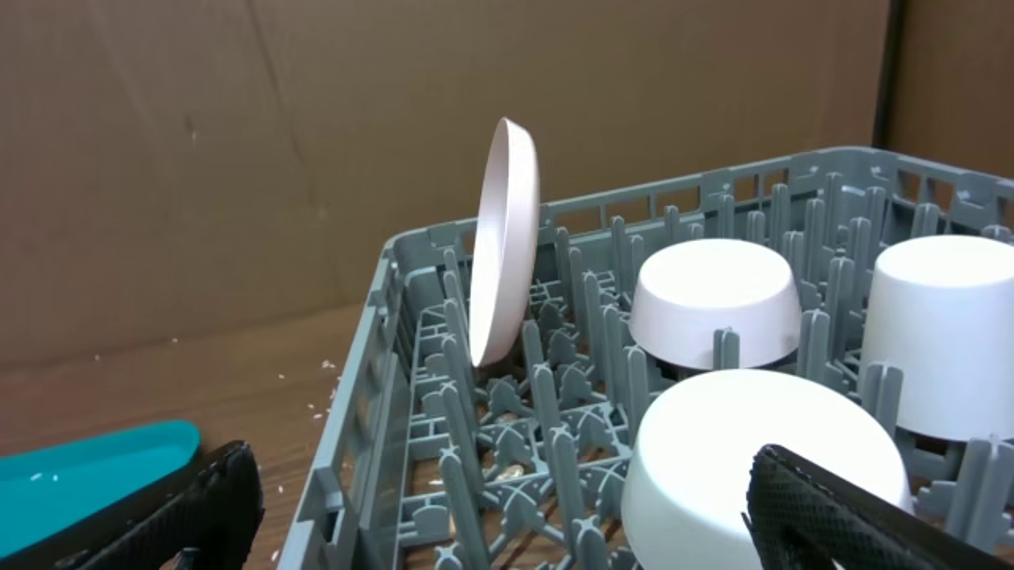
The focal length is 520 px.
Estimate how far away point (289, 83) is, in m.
0.528
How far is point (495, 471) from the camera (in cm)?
32.9
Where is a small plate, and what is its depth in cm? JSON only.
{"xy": [509, 205], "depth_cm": 30.1}
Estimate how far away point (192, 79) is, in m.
0.517
